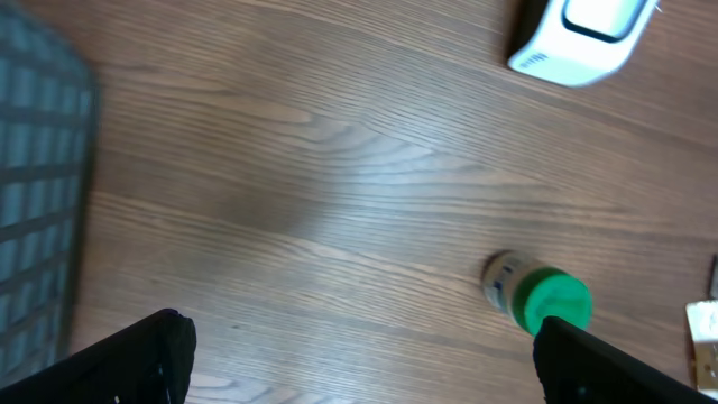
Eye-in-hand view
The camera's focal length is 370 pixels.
The grey basket seen at (48, 88) sits 11in from the gripper's fingertips.
The distance from the camera to the white scanner seen at (577, 35) is 12in.
Seen from the camera, the jar seen at (532, 291) lies at a depth of 13in.
To grasp the jar seen at (532, 291), the jaws have to slide right.
